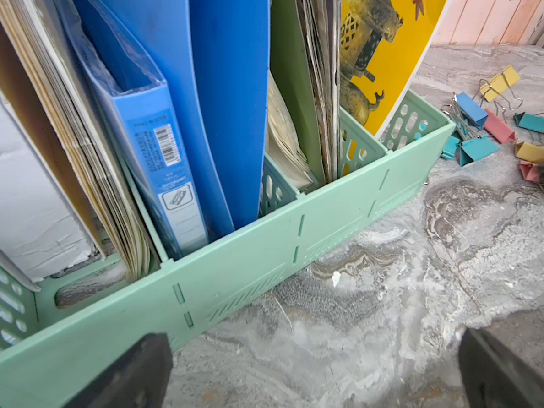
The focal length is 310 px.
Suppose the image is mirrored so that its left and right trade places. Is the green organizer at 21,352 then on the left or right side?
right
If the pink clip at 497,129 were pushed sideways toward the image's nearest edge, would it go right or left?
right
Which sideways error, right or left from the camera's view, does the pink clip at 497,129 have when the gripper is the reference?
right
